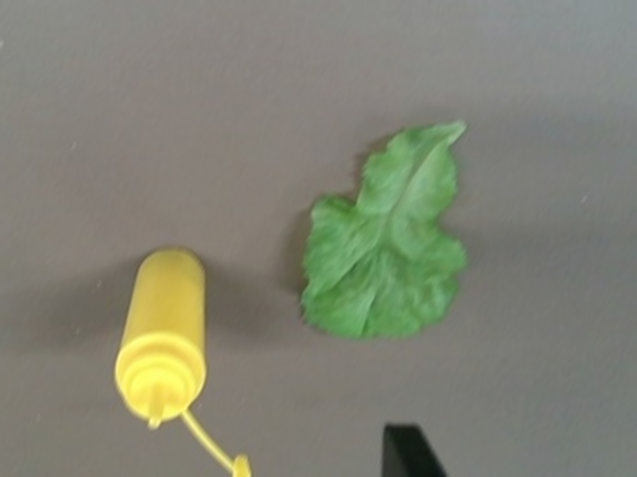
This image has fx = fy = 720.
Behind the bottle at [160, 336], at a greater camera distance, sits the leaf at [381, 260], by 13.9cm.
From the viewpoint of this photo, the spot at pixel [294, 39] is 46.0cm away.
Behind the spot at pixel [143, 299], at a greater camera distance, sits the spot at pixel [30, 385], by 9.3cm.
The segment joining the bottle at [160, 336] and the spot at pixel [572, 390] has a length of 35.3cm.
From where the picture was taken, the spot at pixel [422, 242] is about 49.7cm away.
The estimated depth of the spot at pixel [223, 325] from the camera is 52.3cm.
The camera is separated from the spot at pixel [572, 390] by 58.6cm.
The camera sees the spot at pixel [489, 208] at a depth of 52.3cm.
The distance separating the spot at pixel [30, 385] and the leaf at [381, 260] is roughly 27.1cm.
